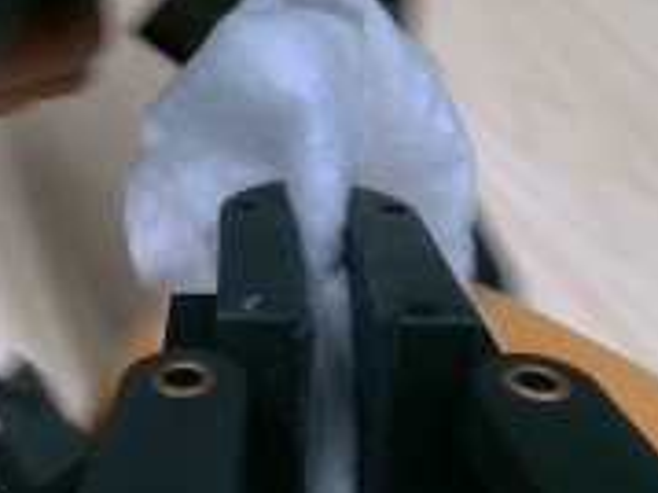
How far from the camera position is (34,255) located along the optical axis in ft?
0.738

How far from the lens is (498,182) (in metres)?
0.247

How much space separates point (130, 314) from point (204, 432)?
161 mm

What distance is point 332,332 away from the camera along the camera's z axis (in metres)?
0.094

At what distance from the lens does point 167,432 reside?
0.205 ft

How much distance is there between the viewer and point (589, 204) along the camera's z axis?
245 mm

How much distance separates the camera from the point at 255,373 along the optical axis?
0.076 meters

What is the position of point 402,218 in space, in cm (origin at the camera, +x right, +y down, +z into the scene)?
(0.8, -0.3, 9.8)

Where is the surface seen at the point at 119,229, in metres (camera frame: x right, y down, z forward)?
(-0.062, -0.005, 0.231)

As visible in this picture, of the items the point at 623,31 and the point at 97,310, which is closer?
the point at 97,310

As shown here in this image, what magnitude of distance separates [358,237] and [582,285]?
0.154 m

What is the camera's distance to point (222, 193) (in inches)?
4.34

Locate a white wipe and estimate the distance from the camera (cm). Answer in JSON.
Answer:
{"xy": [317, 97], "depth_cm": 10.1}

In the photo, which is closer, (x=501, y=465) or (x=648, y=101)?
(x=501, y=465)

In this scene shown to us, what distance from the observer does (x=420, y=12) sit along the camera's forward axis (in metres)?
0.282

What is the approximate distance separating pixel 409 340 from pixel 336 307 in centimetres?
2.2

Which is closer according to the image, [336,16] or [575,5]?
[336,16]

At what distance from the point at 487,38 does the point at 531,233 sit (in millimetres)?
78
